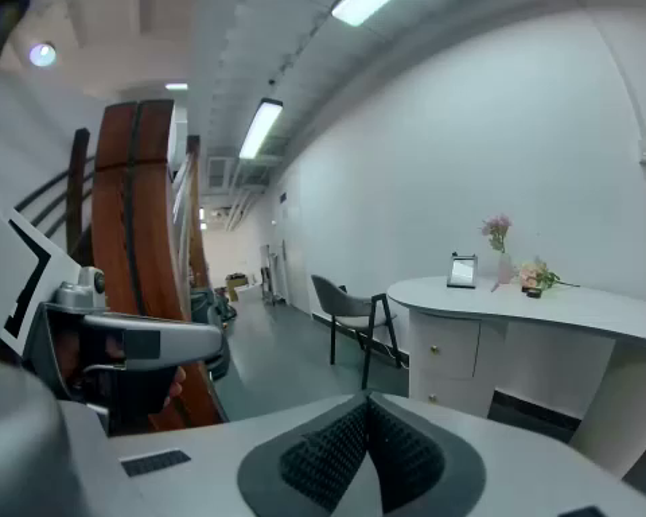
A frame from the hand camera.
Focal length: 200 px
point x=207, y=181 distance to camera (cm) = 367.0
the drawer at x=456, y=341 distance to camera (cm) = 52.3
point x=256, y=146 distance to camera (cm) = 250.0
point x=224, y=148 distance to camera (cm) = 298.1
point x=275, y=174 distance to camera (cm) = 374.9
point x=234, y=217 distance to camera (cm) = 465.4
